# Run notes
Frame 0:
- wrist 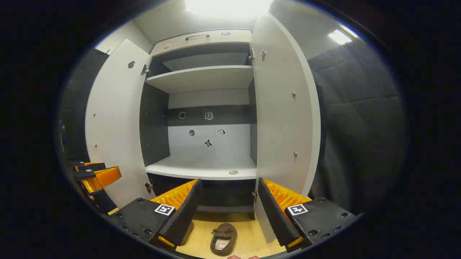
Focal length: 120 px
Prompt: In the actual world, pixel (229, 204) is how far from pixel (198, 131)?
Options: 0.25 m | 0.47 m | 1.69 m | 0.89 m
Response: 0.47 m

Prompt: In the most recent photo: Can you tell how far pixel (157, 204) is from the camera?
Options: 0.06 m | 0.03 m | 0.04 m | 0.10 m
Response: 0.06 m

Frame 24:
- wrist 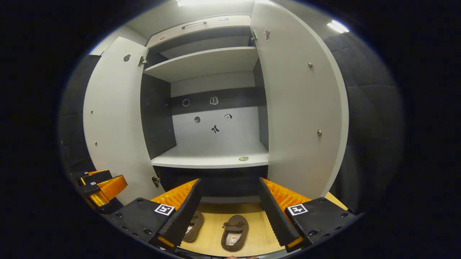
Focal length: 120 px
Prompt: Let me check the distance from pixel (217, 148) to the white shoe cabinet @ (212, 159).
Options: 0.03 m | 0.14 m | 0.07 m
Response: 0.14 m

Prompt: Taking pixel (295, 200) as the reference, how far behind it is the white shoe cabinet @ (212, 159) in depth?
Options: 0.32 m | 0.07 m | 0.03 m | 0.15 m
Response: 0.32 m

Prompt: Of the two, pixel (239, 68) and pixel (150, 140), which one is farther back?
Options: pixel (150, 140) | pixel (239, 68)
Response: pixel (239, 68)

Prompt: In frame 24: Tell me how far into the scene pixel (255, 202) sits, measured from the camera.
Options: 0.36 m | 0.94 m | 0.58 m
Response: 0.36 m

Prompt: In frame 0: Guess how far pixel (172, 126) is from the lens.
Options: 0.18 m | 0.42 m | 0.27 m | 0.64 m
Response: 0.64 m

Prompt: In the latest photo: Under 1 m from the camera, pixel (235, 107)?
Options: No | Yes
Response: Yes

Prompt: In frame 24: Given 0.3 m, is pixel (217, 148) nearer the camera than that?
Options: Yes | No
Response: No

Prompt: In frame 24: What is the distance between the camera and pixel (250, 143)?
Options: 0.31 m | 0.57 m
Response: 0.57 m

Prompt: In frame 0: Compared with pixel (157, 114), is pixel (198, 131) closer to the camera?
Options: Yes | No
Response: No

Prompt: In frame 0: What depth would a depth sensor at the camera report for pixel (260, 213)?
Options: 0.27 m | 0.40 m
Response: 0.27 m

